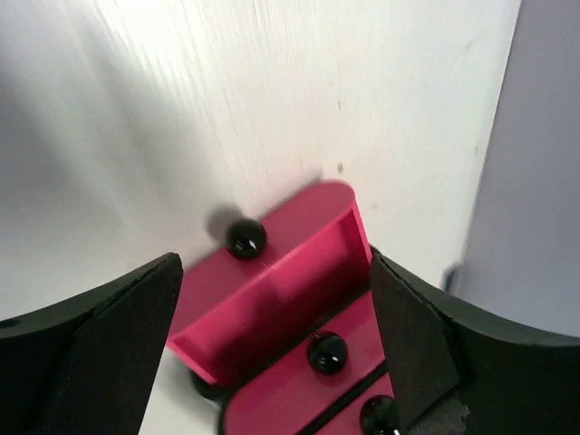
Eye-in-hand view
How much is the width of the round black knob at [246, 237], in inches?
1.1 in
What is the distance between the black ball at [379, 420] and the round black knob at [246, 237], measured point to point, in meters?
0.141 m
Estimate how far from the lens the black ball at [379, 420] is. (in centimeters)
21.7 cm
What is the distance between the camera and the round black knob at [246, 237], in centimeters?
23.8 cm
